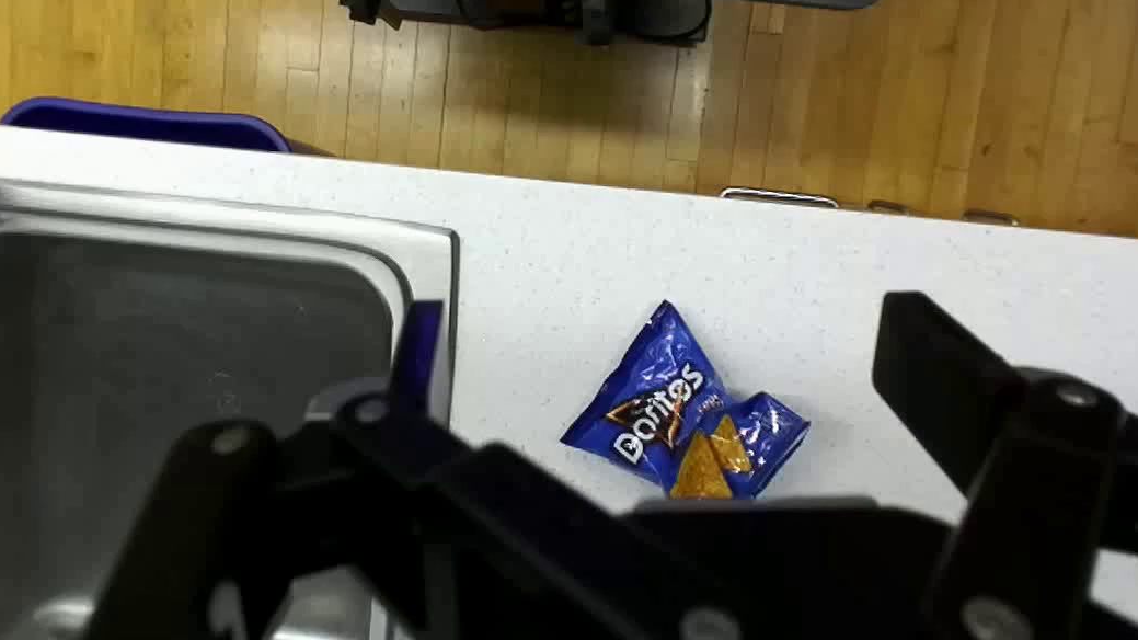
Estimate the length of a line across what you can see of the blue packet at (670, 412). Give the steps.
Actual span: about 12.7 cm
Opposite edges: (613, 370), (766, 484)
Apparent span = sqrt((766 - 613)^2 + (484 - 370)^2) = 191 px
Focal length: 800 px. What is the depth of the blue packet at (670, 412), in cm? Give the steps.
Distance from the camera = focal length * actual span / apparent span = 800 * 12.7 / 191 = 53.2 cm
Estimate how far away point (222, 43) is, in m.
1.469
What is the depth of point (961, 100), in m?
1.384
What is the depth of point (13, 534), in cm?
74.3
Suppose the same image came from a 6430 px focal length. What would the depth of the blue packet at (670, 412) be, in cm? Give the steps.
Distance from the camera = focal length * actual span / apparent span = 6430 * 12.7 / 191 = 427.5 cm
